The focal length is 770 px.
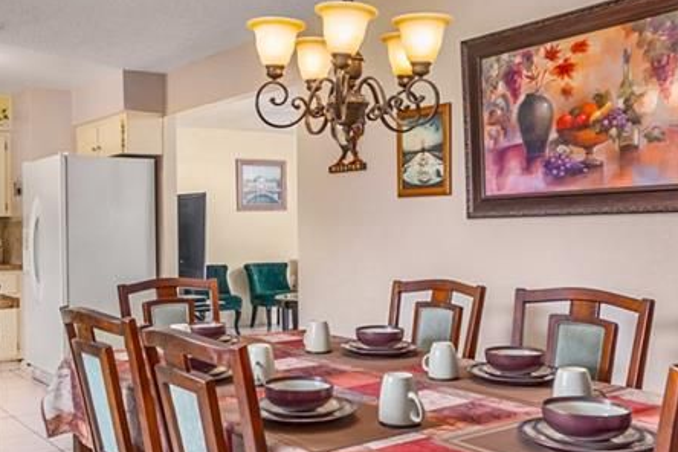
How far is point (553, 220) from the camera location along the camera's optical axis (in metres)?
3.08

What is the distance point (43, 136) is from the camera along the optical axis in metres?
6.15

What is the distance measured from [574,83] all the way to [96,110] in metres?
3.98

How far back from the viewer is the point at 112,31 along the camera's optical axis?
424cm

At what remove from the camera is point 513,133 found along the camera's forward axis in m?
3.20

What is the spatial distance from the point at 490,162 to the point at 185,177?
5.15 metres

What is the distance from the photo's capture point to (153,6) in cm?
383

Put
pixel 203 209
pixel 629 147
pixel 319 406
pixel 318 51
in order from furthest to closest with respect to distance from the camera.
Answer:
pixel 203 209
pixel 629 147
pixel 318 51
pixel 319 406

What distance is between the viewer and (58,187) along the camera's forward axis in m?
5.18

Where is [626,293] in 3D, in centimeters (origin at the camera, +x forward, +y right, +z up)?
(288, 103, -25)

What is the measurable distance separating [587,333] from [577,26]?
1164 mm

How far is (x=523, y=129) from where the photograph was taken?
124 inches

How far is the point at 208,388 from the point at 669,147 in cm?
193

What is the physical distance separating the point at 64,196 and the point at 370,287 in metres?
2.46

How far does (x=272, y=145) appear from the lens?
8.48 metres

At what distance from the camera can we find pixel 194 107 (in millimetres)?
5193

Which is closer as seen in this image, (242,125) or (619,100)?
(619,100)

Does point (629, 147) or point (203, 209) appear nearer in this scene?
point (629, 147)

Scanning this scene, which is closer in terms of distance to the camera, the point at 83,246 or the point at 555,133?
the point at 555,133

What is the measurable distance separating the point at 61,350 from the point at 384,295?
2532 mm

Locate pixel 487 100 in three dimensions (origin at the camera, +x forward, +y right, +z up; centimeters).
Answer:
(330, 61, 53)

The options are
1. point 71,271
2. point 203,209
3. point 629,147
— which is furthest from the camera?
point 203,209

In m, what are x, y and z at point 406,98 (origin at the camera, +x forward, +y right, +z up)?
(2.36, 0.20, 0.39)
